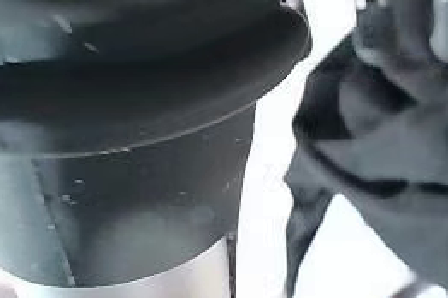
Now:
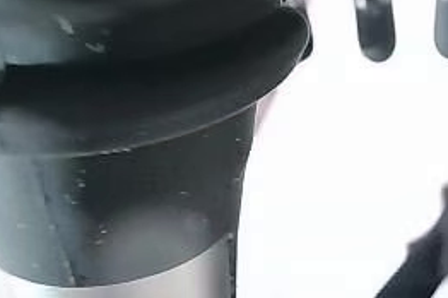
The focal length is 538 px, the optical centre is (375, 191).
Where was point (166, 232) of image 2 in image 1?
on the gripper
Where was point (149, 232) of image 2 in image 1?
on the gripper
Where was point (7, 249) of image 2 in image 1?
on the gripper
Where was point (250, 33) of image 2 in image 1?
on the gripper
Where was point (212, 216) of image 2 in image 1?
on the gripper
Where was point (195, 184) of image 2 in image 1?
on the gripper
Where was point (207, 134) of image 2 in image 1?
on the gripper
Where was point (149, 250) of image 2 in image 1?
on the gripper
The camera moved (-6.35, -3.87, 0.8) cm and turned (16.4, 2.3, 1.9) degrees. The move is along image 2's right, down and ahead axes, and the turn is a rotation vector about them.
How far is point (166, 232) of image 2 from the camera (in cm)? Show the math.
Match in image 1: it moves with the camera, so can't triangulate
Depth by eye ≈ 7.0 cm
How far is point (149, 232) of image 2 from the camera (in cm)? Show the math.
Match in image 1: it moves with the camera, so can't triangulate
Depth by eye ≈ 6.9 cm
